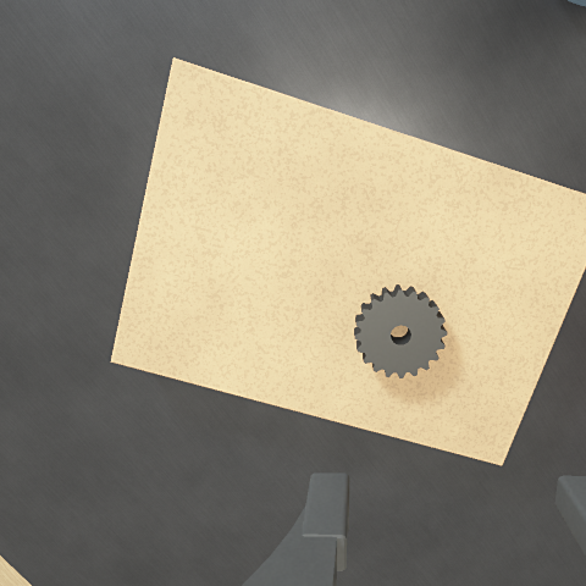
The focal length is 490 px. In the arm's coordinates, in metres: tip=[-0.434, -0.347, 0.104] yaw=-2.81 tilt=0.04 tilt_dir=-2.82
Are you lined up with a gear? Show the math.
Gear: pixel (405, 346)
Going straight down, the gripper lands at: (393, 317)
Offset right in the picture: about 0.007 m
Offset up in the picture: about -0.017 m
Picture right, in the arm's axes = (cos(yaw), sin(yaw)) = (cos(-2.81), sin(-2.81)) = (-0.946, -0.326)
Picture up, in the arm's axes = (-sin(yaw), cos(yaw)) = (0.326, -0.946)
Move = offset right * picture right + offset up * picture up = 0.007 * (-0.946, -0.326) + (-0.017) * (0.326, -0.946) = (-0.012, 0.014) m
Target = tip + move = (-0.434, -0.347) + (-0.012, 0.014) = (-0.446, -0.333) m
Distance to move = sqrt((-0.012)^2 + 0.014^2) = 0.018 m
Lined up (within 0.02 m)? 0.018 < 0.02, so yes
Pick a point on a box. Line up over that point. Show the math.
Box: pixel (327, 236)
Going straight down, the gripper lands at: (393, 317)
Offset right in the picture: about -0.038 m
Offset up in the picture: about 0.045 m
Picture right, in the arm's axes = (cos(yaw), sin(yaw)) = (cos(-2.81), sin(-2.81)) = (-0.946, -0.326)
Picture up, in the arm's axes = (-sin(yaw), cos(yaw)) = (0.326, -0.946)
Move = offset right * picture right + offset up * picture up = -0.038 * (-0.946, -0.326) + 0.045 * (0.326, -0.946) = (0.051, -0.030) m
Target = tip + move = (-0.434, -0.347) + (0.051, -0.030) = (-0.383, -0.377) m
Distance to move = sqrt(0.051^2 + (-0.030)^2) = 0.059 m
Lined up to begin with (within 0.02 m)? 0.059 >= 0.02, so no
